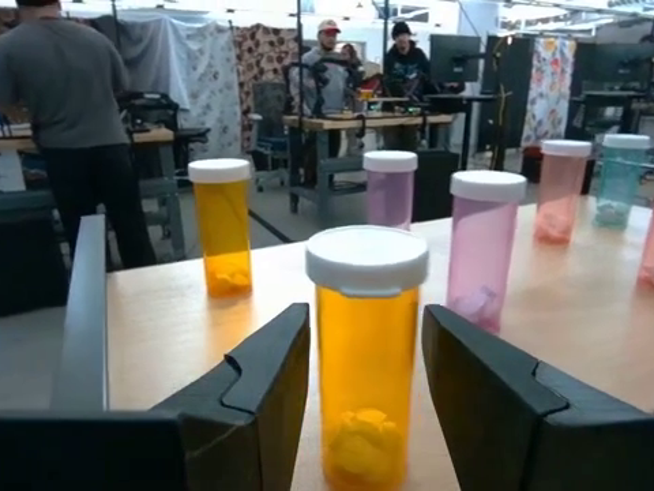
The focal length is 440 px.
Query: Pulling the pink medicine bottle @ (566, 154) toward the side edge of the photo it's closest to: left or right?
Result: Right
Query: Where would the pink medicine bottle @ (566, 154) land, bottom or top, once the image is given a quarter-turn clockwise?
Result: Bottom
